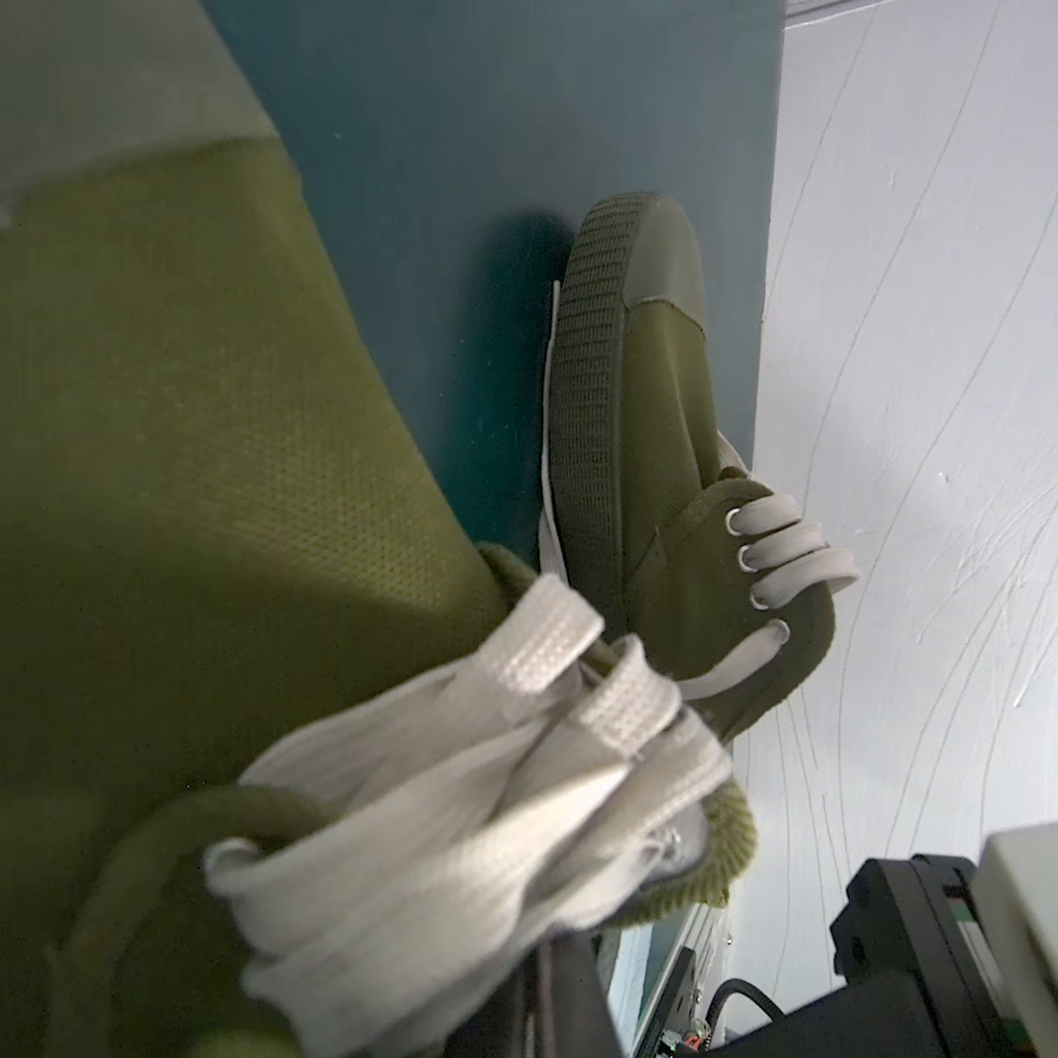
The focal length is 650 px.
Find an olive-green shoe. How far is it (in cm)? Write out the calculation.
Position in the image: (696, 557)
Opposite edges: (566, 271), (775, 703)
Apparent size = sqrt((775 - 566)^2 + (703 - 271)^2) = 480 px
Actual size ≈ 14.9 cm
Depth = focal length * actual size / apparent size = 650 * 14.9 / 480 = 20.2 cm
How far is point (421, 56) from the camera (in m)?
0.152
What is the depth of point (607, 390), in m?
0.206
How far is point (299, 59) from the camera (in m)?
0.123
